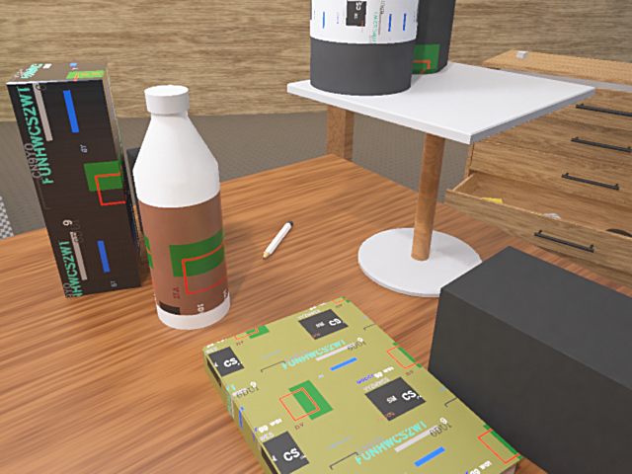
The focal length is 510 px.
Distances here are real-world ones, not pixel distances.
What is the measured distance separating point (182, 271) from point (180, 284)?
1.4cm

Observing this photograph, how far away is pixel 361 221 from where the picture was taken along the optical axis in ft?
2.022

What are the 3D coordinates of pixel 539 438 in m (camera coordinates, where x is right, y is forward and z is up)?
(0.139, 0.317, -0.125)

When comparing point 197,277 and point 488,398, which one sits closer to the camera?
point 488,398

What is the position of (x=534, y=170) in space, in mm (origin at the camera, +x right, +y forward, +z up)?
(719, 1679, 219)

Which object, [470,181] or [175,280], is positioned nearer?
[175,280]

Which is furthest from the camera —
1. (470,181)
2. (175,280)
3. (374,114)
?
(470,181)

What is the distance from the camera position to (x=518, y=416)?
323mm

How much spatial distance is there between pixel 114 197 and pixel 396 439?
30.3 centimetres

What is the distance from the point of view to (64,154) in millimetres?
413

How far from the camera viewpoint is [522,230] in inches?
61.69

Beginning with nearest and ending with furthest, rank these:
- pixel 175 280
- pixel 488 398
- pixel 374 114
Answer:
1. pixel 488 398
2. pixel 374 114
3. pixel 175 280

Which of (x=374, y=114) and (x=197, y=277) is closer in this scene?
(x=374, y=114)

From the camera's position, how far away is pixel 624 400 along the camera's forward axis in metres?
0.266

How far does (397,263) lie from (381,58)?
8.20 inches

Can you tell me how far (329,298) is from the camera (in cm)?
47.9

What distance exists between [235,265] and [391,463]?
28.1 centimetres

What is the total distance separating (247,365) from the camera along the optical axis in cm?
36.8

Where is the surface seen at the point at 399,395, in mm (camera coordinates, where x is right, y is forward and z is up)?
(56, 346, -107)

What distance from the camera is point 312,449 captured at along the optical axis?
30.7 cm

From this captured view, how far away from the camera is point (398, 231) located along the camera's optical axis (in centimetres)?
57.9

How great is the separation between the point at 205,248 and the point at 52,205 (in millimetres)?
140

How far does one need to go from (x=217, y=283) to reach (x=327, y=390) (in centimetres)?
14.0
